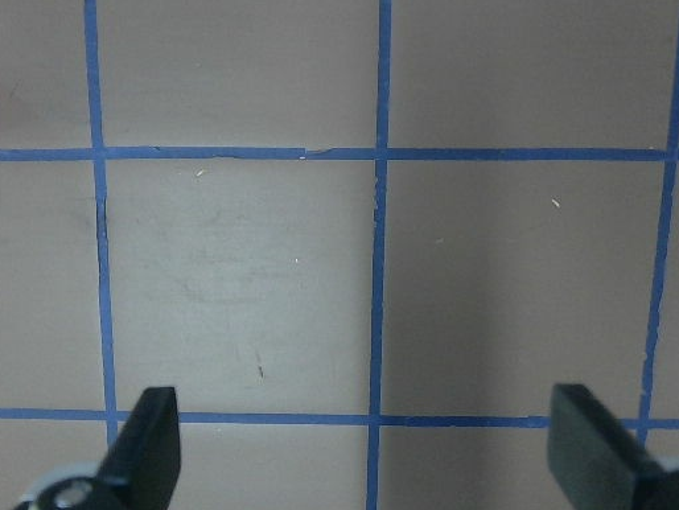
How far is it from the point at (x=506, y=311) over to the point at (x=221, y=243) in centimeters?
25 centimetres
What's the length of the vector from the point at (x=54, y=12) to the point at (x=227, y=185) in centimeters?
20 centimetres
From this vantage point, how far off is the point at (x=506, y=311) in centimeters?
54 centimetres
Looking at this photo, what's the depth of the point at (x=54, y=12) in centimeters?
49 centimetres
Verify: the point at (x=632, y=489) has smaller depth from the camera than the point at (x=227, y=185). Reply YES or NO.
YES
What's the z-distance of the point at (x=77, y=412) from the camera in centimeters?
56 centimetres
